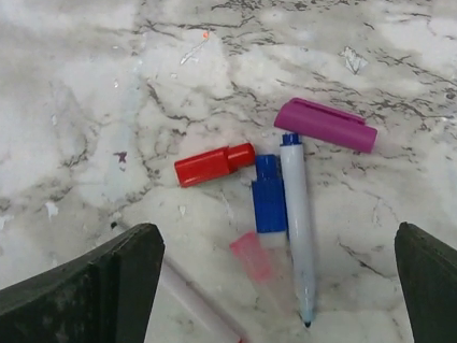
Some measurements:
To place the red cap seen at 216,163 at the magenta cap seen at 304,117, which direction across the image would it travel, left or right?
right
Based on the image, is the blue cap seen at 269,188 less than 0.97 inches across?
yes
With an aperture of 0.9 inches, is the gripper wide enough for the red cap seen at 216,163?
yes
quick one: in the image, would the blue cap seen at 269,188 go down or up to get to the magenta cap seen at 304,117?
up
Is the 1.1 inches opening of the gripper too small for the magenta cap seen at 304,117?
no
Toward the red cap seen at 216,163, how far does the blue cap seen at 269,188 need to go in each camera direction: left/right, up/down, forward/back? In inches, please.
0.9 inches left, 0.4 inches up and 0.0 inches back
